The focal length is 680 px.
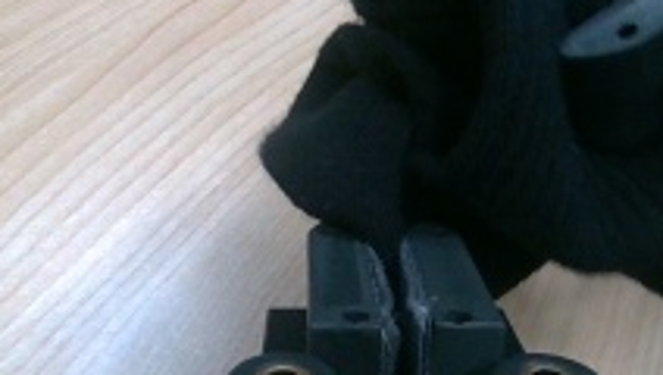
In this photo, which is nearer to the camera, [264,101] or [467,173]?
[467,173]

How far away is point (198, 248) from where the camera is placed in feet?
0.626

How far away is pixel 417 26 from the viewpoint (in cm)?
12.1

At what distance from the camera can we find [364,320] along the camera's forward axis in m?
0.076

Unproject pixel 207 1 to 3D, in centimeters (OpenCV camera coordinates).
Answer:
(-5.0, -7.5, 28.1)

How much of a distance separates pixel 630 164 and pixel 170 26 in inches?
7.66

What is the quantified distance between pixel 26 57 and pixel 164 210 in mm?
84

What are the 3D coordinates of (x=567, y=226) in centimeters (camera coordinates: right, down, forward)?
(3.8, 0.6, 11.0)

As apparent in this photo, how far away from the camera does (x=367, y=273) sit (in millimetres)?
86

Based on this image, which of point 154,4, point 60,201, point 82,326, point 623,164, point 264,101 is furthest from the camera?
point 154,4

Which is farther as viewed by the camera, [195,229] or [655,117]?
[195,229]

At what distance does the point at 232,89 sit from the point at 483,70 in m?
0.149

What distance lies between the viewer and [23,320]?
0.536ft

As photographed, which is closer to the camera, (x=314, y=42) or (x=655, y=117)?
(x=655, y=117)

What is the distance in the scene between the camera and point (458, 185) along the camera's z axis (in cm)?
10.1

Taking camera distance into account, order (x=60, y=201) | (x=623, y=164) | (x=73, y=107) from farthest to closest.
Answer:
1. (x=73, y=107)
2. (x=60, y=201)
3. (x=623, y=164)

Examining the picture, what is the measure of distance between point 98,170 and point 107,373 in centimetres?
7.0

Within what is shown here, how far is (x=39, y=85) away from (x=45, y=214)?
58 millimetres

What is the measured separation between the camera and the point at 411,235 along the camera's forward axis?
0.096 meters

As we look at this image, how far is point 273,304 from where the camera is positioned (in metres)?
0.182

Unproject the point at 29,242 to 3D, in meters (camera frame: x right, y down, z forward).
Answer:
(-0.082, 0.015, 0.180)

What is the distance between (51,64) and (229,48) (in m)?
0.065

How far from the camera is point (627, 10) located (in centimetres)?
11.0
